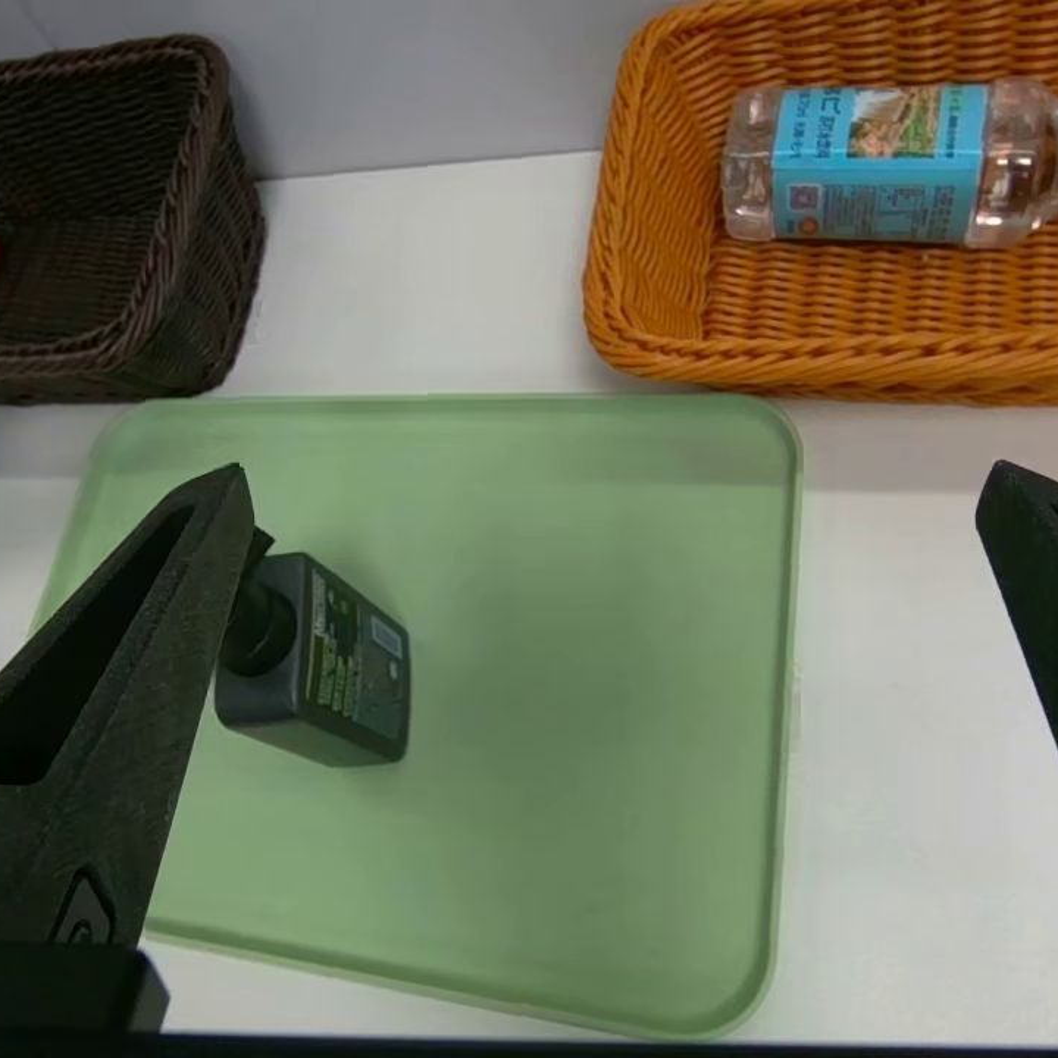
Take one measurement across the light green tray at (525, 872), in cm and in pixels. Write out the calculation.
True size ~ 27.2 cm
Edges: (399, 985), (428, 399)
Size in pixels = sqrt((428 - 399)**2 + (985 - 399)**2) = 587 px
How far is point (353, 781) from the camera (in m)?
0.426
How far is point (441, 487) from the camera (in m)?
0.473
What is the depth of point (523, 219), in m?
0.529
